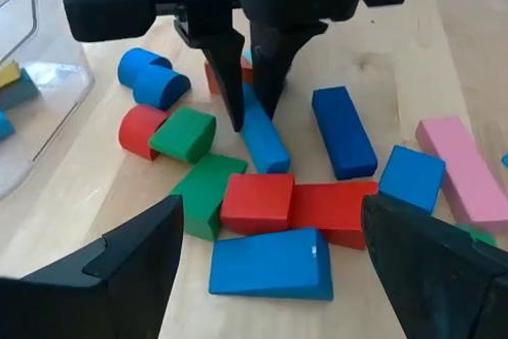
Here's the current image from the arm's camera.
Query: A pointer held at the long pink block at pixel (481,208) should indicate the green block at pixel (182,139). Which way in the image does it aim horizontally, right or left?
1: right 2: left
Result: 2: left
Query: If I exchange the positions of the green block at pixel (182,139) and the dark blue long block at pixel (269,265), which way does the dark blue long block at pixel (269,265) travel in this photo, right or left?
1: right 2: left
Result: 2: left
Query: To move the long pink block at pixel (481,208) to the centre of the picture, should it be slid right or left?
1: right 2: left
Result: 2: left
